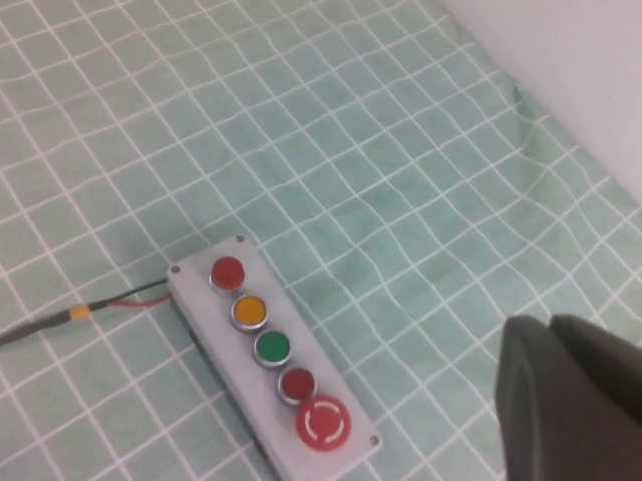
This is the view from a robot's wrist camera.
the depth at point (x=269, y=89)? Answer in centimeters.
Approximately 67.4 cm
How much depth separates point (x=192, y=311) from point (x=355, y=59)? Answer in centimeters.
Approximately 24.7 cm
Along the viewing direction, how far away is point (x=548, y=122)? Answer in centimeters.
Approximately 71.0 cm
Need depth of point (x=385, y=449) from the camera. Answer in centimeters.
Approximately 50.8 cm
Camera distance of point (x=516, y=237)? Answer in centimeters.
Approximately 62.9 cm
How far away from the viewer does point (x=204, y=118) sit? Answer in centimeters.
Approximately 63.9 cm
